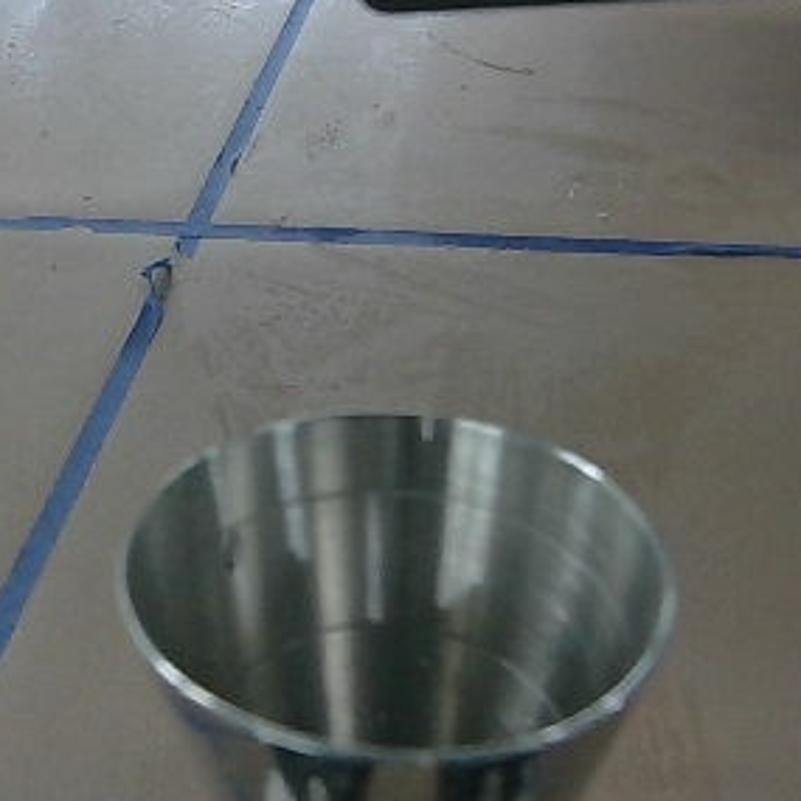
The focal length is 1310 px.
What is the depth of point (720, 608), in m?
0.375
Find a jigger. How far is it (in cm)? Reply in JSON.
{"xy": [403, 619], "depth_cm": 21.6}
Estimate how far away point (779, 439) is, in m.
0.428
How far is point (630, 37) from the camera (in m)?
0.677
